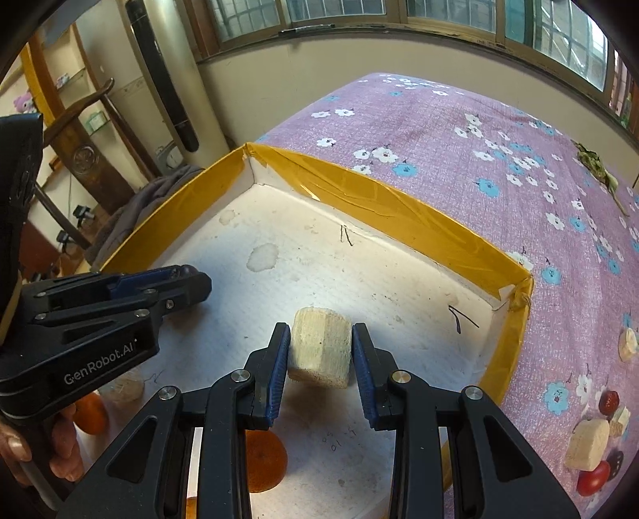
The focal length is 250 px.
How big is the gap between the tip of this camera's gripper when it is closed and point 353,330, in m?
0.024

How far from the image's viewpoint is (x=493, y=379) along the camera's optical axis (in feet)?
0.268

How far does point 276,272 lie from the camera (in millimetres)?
158

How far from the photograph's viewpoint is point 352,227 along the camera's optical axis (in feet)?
0.554

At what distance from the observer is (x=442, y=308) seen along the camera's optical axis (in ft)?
0.432

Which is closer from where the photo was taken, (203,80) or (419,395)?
(419,395)

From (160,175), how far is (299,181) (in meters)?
0.827

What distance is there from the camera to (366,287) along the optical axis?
14.5 centimetres

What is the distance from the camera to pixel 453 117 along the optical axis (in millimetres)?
254

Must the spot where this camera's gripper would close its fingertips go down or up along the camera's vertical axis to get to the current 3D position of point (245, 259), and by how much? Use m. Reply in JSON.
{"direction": "up", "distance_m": 0.041}

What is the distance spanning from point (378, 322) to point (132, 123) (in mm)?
1864

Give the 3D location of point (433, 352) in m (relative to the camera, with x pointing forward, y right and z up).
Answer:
(0.119, 0.064, -0.048)

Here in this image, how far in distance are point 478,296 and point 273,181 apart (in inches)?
7.00

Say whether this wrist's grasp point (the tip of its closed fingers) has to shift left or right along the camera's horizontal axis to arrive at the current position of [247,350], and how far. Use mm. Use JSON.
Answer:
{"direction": "left", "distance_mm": 42}

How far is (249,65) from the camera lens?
3.550ft

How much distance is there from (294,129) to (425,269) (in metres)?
0.237

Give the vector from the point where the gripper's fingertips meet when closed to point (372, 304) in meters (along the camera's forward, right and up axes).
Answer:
(0.010, 0.030, 0.014)

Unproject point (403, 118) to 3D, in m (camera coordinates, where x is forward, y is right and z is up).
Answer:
(0.259, 0.109, 0.189)

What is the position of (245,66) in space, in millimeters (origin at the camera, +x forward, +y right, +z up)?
(1095, -444, 1237)

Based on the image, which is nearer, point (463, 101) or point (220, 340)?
point (220, 340)

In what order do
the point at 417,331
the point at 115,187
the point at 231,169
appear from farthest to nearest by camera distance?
1. the point at 115,187
2. the point at 231,169
3. the point at 417,331

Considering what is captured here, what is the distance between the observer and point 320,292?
147mm

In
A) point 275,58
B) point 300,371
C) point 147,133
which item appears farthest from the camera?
point 147,133

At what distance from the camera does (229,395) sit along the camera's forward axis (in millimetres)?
66

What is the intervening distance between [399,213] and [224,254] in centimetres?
12.4

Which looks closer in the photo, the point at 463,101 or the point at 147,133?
the point at 463,101

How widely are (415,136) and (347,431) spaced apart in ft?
0.929
